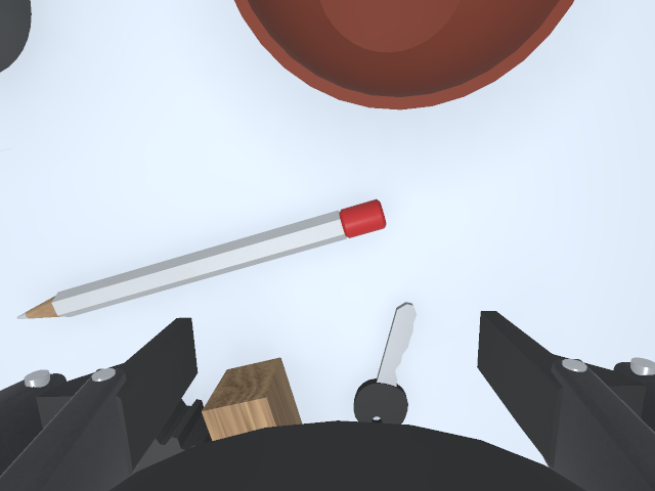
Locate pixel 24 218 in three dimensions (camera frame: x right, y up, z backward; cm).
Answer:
(-11.6, 1.0, -14.3)

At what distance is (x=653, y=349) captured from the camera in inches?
5.48

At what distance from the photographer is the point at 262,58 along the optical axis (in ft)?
0.415

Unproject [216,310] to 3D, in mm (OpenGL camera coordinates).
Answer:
(-43, -25, -146)

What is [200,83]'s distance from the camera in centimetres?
12.9

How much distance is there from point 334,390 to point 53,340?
0.380 feet

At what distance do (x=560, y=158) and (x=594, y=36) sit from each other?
38 millimetres

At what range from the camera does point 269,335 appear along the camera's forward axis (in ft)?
0.481

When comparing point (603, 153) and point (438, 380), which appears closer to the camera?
point (603, 153)

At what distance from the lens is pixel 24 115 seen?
13.5 cm

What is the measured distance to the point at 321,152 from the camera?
13.2 centimetres

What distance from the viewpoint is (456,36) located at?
11.4 centimetres

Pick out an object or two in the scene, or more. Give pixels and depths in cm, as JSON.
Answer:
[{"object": "block", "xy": [251, 400], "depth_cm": 12.3}, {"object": "key", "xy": [386, 387], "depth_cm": 14.5}, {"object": "pencil", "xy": [214, 261], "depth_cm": 13.1}]

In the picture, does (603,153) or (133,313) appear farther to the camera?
(133,313)

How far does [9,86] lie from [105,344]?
10.1 cm

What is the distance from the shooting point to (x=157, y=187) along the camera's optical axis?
0.451 ft
